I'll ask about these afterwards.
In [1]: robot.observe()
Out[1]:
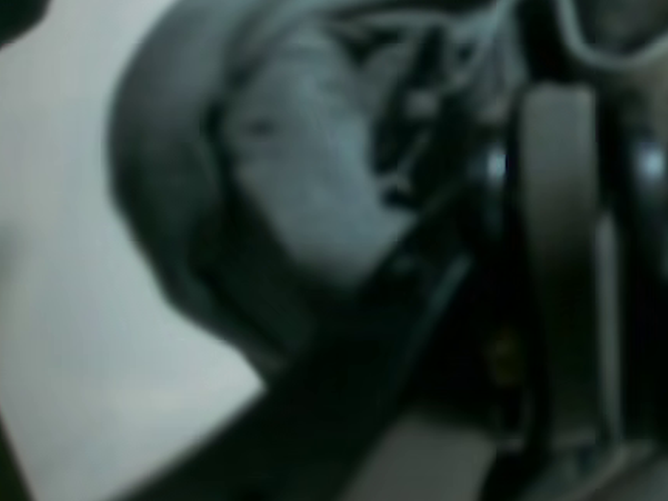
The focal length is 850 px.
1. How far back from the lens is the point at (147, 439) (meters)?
0.352 meters from the camera.
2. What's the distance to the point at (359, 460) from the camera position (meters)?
The camera is 0.066 meters from the point at (359, 460).
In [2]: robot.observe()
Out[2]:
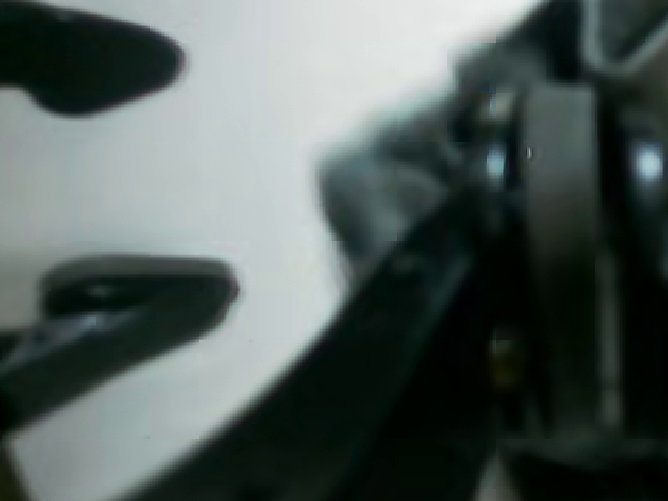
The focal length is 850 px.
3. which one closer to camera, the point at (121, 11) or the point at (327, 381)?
Going with the point at (327, 381).
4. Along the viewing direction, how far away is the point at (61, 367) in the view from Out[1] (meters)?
Estimated at 0.370 meters.
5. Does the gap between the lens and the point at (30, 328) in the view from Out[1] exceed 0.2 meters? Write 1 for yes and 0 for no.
1
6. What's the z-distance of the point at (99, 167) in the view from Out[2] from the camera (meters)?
Close to 0.387 meters.
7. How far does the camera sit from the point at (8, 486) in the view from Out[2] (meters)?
Somewhere near 0.378 meters.
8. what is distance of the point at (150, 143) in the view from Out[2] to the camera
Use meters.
It's roughly 0.381 meters from the lens.
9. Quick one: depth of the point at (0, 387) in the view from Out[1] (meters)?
I'd say 0.375 meters.
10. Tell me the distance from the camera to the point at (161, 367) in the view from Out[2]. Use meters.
Somewhere near 0.359 meters.
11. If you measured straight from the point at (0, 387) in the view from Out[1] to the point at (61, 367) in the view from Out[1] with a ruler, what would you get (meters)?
approx 0.023 meters
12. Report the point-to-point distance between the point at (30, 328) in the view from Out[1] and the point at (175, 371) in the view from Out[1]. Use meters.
~0.061 meters
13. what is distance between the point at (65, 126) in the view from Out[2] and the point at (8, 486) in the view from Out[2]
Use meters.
Roughly 0.143 meters in a straight line.
